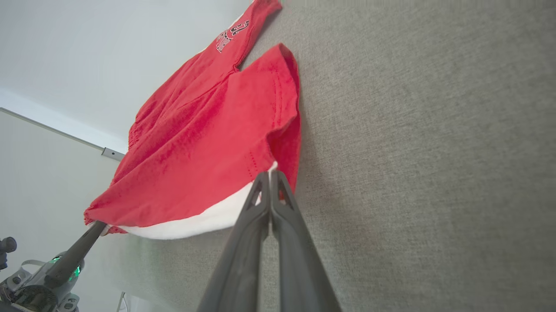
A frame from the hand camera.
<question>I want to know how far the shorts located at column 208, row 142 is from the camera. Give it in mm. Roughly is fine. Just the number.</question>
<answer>227</answer>
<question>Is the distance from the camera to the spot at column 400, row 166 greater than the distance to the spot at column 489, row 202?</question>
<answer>yep</answer>
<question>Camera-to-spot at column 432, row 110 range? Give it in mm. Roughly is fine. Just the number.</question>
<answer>109</answer>
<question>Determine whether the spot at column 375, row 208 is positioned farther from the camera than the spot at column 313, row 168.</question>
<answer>nope</answer>
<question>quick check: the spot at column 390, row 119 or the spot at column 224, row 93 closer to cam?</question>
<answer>spot at column 390, row 119</answer>
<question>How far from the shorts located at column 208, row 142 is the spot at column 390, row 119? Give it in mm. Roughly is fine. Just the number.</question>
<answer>174</answer>
